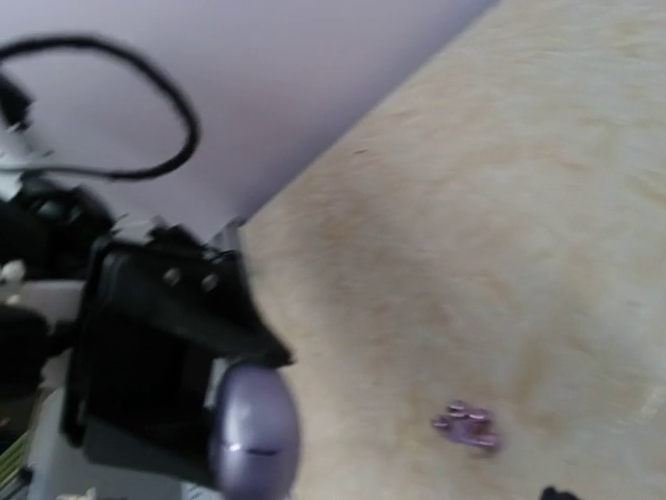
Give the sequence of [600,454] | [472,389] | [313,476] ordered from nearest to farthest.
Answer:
[600,454] < [472,389] < [313,476]

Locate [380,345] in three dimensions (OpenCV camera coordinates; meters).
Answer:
(0.046, 0.084, 0.464)

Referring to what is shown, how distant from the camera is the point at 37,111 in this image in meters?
0.741

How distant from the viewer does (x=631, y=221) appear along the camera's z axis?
0.365 metres

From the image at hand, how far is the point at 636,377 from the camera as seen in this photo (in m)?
0.293

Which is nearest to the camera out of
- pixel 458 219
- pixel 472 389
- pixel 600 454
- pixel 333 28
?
pixel 600 454

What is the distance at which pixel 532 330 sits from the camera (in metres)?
0.367

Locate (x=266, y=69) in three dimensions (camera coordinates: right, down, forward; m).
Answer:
(-0.094, -0.278, 0.791)

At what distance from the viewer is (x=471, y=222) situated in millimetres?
487

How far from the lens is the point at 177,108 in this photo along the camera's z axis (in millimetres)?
789

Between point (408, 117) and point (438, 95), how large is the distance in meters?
0.051

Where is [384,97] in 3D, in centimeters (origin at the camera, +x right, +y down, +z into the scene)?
(9.3, -25.2, 85.5)

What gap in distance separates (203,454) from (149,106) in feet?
2.264

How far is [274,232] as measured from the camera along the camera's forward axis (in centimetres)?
75.4

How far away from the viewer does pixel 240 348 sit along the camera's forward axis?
0.193 meters

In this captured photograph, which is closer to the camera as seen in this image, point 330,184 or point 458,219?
point 458,219

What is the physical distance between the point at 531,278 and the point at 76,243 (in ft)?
1.089

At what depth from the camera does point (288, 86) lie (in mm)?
812

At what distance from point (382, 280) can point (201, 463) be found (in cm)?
34.8

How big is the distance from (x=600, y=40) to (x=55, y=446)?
976 millimetres

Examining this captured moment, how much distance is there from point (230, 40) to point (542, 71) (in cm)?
44.8

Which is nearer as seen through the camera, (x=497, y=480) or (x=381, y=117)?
(x=497, y=480)

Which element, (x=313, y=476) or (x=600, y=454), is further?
(x=313, y=476)
